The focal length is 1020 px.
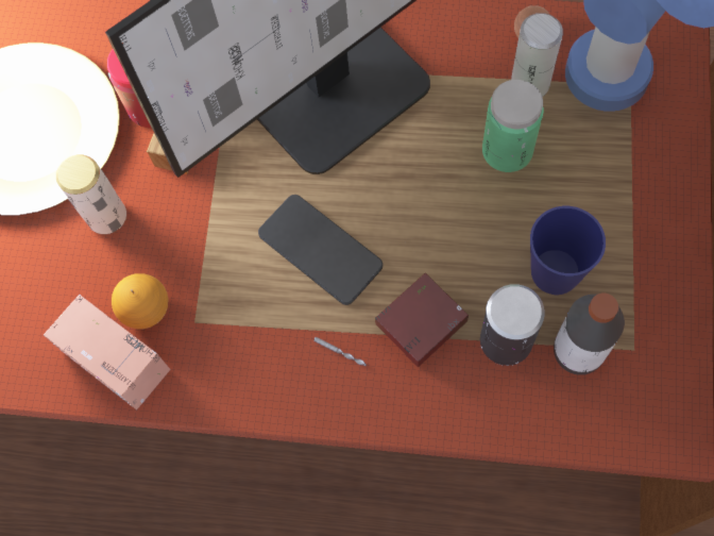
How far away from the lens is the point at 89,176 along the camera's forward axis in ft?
4.028

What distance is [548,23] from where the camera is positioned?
50.10 inches

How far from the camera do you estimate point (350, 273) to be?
4.273ft

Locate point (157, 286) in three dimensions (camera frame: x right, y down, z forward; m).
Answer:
(-0.245, 0.023, 1.263)

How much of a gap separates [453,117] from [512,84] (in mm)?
152

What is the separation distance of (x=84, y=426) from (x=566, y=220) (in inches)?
41.91

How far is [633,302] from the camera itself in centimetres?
128.0

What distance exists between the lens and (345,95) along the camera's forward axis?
139.1 cm

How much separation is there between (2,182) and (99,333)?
0.296 m

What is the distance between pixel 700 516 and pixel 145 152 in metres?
0.918

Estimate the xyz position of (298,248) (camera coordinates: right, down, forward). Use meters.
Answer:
(-0.076, -0.025, 1.318)

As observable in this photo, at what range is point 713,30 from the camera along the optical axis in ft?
6.993

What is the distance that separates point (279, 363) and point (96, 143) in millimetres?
397

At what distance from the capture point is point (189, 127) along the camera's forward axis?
1204 mm

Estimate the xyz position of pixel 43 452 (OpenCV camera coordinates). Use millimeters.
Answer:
(-575, 338, 1884)

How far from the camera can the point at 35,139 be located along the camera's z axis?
1.396m

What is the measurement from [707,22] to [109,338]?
748 mm

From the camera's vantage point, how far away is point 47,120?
1406 mm
